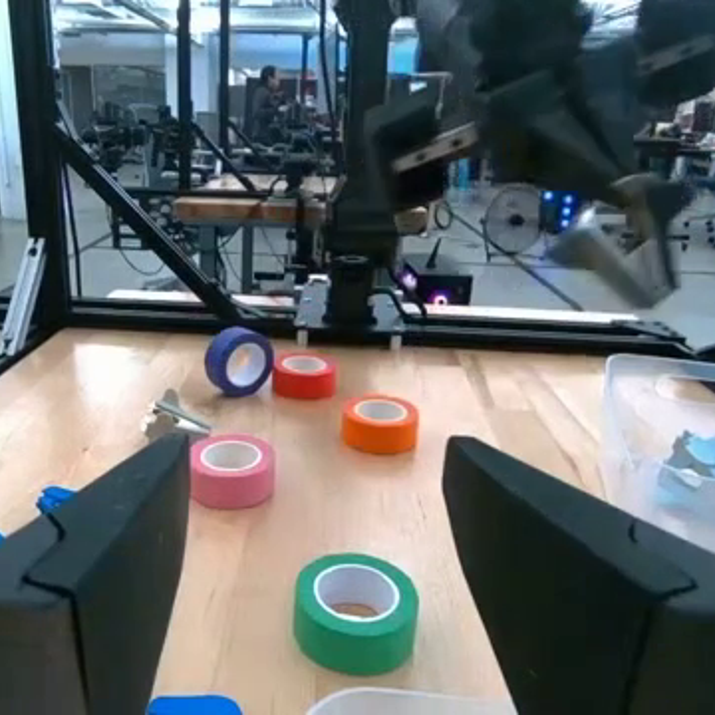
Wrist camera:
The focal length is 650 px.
the blue roll at 239,354 measured width: 0.062 m.
the pink roll at 231,457/the blue roll at 239,354 farther from lens: The blue roll.
est. distance the blue roll at 239,354 to the red tape roll at 304,376: 0.077 m.
